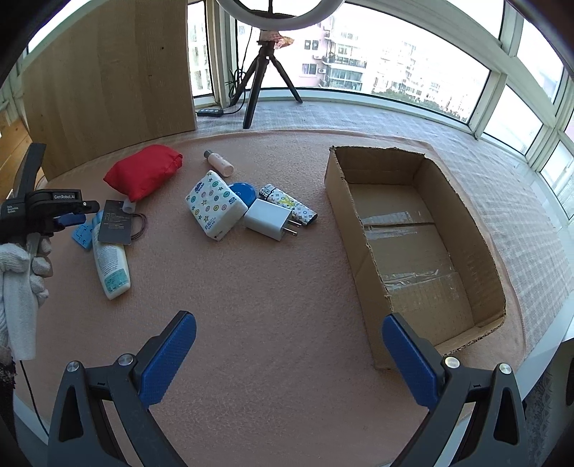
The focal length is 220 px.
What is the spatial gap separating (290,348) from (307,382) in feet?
0.12

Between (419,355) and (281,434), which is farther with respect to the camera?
(281,434)

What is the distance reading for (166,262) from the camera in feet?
0.77

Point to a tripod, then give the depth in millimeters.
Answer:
[256,82], 339 millimeters

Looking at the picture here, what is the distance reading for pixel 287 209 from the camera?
251mm

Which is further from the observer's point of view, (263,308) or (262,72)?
(262,72)

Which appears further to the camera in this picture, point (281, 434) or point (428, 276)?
point (428, 276)

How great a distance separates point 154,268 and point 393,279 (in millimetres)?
279

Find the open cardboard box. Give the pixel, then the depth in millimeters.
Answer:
(362,230), 188 millimeters

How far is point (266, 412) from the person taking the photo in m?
0.16

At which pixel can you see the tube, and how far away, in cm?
(112, 266), 20.1 cm

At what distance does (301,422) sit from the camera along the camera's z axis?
156mm

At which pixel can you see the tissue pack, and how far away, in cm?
[213,204], 23.4 cm

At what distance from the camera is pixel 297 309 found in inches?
8.44

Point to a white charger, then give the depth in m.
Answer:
(267, 219), 0.242 m

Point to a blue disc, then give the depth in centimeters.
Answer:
[244,190], 27.7 centimeters

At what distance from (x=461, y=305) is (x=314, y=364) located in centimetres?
19.7

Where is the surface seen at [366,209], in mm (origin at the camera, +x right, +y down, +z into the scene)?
(103, -52, 277)

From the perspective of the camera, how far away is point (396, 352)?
83mm

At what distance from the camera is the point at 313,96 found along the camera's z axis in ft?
1.56

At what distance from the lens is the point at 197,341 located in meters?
0.19

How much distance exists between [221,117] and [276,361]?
1.606 feet

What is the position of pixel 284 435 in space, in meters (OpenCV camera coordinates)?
(-0.003, 0.169, 0.148)
